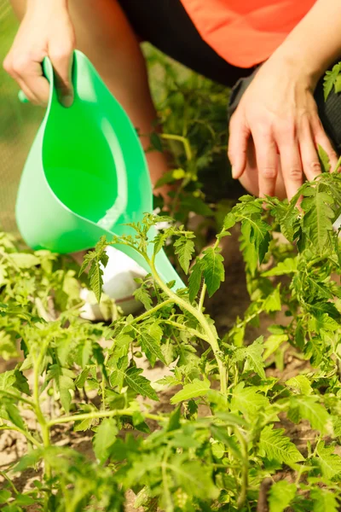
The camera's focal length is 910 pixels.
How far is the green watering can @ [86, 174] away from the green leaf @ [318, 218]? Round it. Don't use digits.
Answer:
Forty-seven centimetres
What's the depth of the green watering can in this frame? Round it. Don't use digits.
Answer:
One hundred twenty-seven centimetres
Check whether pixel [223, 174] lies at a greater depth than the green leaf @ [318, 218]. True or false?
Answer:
True
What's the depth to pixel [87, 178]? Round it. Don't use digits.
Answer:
One hundred twenty-seven centimetres
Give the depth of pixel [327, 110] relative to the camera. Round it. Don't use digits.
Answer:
One hundred fifteen centimetres
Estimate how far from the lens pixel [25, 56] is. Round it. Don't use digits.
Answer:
One hundred fifteen centimetres
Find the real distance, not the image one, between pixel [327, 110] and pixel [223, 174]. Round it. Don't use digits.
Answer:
Thirty-three centimetres
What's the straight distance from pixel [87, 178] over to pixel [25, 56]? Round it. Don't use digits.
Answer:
Twenty centimetres
